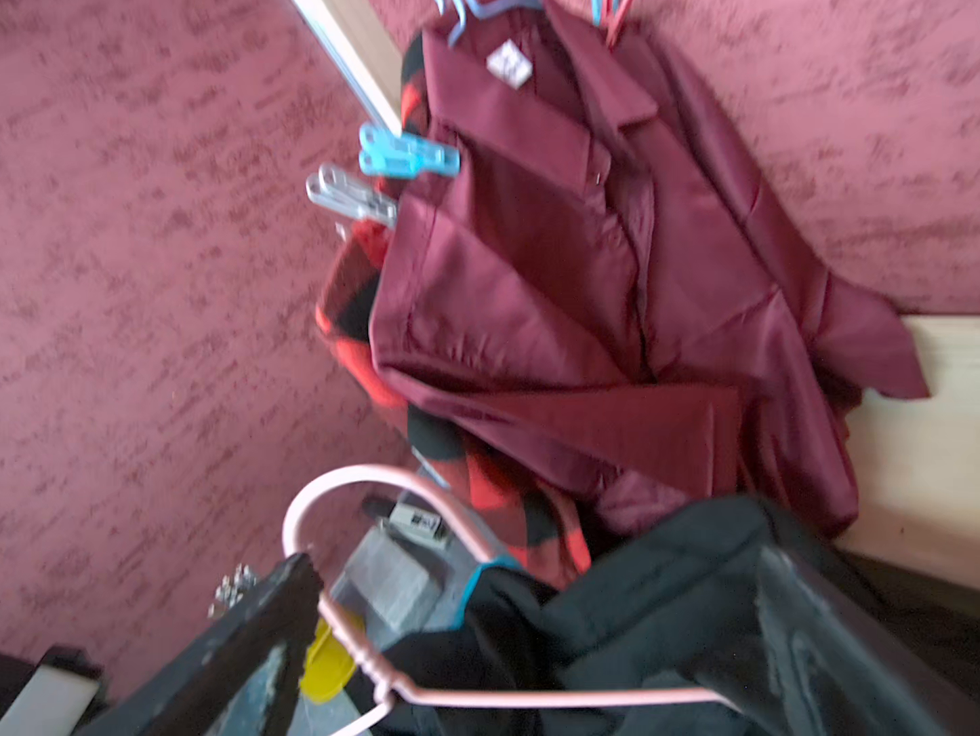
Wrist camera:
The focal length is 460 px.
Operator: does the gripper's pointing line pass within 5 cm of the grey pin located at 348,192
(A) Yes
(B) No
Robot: B
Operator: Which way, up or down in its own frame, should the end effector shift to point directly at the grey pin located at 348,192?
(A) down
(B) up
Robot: B
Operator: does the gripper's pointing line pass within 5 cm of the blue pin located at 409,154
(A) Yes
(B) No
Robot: B
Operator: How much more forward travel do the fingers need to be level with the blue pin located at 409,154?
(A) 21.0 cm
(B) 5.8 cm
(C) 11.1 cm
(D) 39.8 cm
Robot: A
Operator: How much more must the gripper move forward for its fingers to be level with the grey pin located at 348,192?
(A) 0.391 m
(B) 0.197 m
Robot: B
